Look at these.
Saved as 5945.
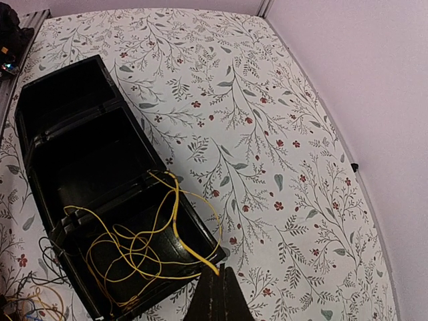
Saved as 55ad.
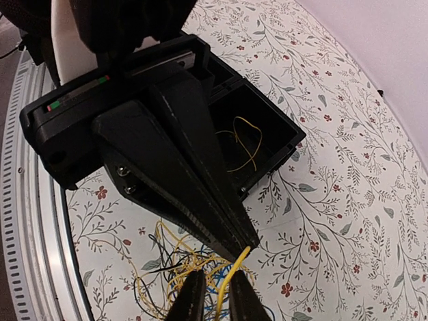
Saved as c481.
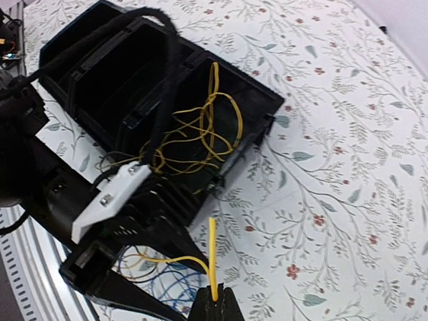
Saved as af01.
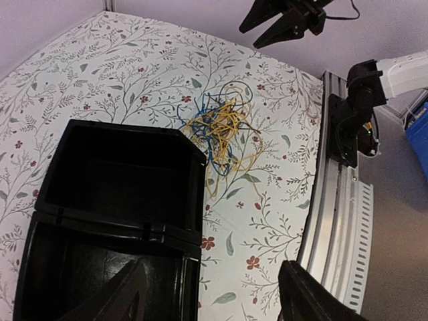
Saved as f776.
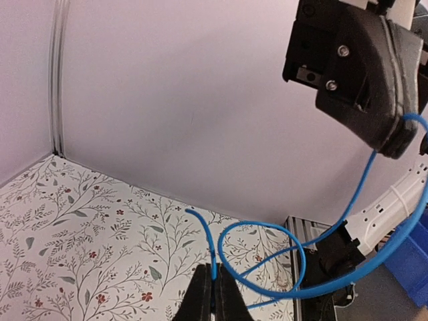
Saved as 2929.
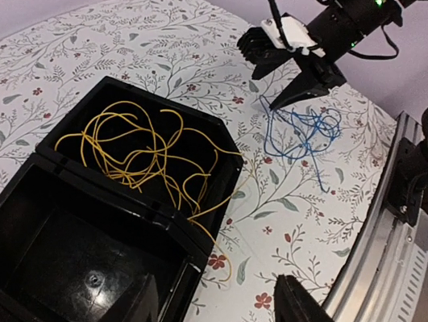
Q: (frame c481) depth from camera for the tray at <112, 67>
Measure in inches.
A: 13.6 inches.
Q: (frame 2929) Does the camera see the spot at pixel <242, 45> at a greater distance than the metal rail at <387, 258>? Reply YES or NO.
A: NO.
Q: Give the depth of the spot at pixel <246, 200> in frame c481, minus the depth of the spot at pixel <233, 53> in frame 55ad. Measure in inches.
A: -5.0 inches.
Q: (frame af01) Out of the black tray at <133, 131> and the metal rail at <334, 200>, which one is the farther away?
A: The metal rail.
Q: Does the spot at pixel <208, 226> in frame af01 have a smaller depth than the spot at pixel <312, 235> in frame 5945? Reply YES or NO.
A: YES.
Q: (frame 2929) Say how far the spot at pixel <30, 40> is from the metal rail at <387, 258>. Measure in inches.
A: 27.7 inches.
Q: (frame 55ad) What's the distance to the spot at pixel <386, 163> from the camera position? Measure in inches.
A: 15.1 inches.
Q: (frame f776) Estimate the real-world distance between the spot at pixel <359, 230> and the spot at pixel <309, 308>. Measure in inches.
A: 6.8 inches.
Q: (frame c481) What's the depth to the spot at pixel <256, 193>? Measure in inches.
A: 13.0 inches.
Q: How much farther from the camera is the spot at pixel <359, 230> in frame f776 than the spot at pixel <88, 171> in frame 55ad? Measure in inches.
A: 7.2 inches.
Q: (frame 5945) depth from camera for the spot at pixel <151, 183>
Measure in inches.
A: 9.8 inches.
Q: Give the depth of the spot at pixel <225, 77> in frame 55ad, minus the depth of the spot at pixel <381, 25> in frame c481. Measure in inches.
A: -4.7 inches.
